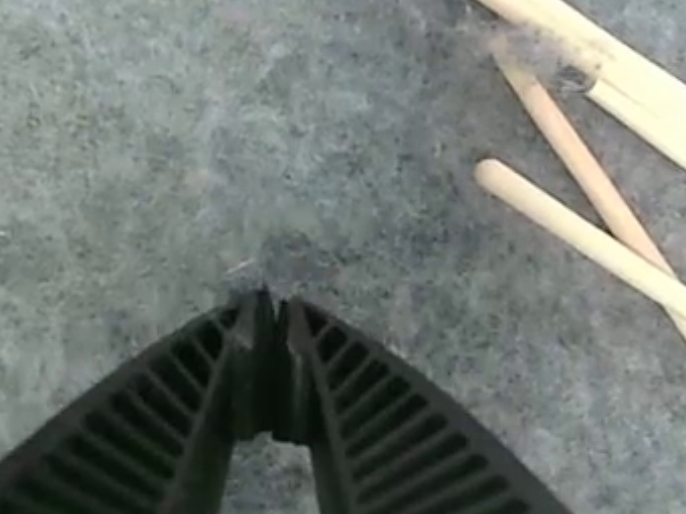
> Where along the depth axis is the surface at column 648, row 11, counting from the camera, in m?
Approximately 0.203 metres.
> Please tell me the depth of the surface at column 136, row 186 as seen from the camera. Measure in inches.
I'd estimate 6.3 inches.
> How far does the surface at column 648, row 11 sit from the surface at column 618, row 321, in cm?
Estimated: 7.2 centimetres.
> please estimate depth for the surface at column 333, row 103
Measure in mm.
It's 175 millimetres away.
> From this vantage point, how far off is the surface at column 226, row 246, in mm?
Roughly 164 millimetres from the viewpoint.
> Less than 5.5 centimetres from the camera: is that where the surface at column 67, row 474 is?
Nope.
